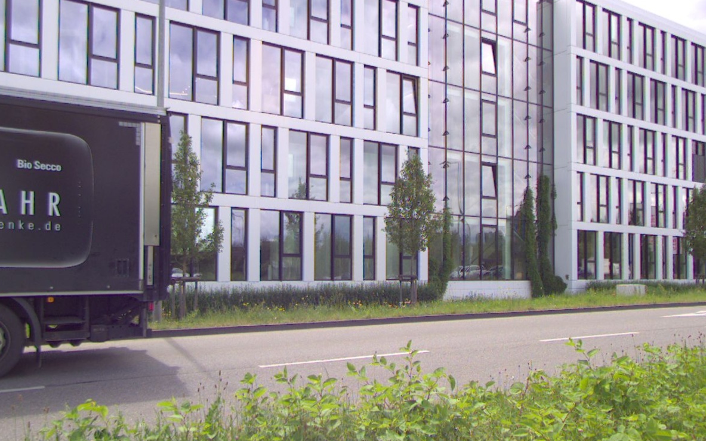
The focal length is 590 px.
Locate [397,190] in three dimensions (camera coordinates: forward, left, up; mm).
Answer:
(23781, -1755, 1165)

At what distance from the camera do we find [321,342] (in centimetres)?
978

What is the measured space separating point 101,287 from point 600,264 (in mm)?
36715

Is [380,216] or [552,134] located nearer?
[380,216]

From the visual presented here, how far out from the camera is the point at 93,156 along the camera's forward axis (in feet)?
24.2

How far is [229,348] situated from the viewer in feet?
29.3

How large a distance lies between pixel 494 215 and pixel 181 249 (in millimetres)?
29058

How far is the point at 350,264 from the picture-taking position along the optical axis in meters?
27.8

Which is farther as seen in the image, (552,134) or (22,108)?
(552,134)

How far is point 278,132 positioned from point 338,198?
406cm

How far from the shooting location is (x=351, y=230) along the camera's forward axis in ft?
91.4

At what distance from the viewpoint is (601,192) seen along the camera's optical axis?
3976cm

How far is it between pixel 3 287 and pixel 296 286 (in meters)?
18.2

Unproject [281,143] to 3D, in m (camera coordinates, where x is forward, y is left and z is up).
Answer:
(25.96, 3.13, 3.25)

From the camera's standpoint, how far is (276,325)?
11.9m

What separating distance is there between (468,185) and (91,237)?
33.4m

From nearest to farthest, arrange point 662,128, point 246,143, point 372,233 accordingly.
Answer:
point 246,143 < point 372,233 < point 662,128

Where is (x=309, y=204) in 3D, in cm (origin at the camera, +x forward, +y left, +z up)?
(2654, 199, 68)

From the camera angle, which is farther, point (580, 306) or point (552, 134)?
point (552, 134)

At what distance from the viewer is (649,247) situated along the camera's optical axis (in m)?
42.5

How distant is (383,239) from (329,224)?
304cm

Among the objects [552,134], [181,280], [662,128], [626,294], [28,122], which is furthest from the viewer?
[662,128]

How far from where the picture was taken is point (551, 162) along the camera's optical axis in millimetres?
38284
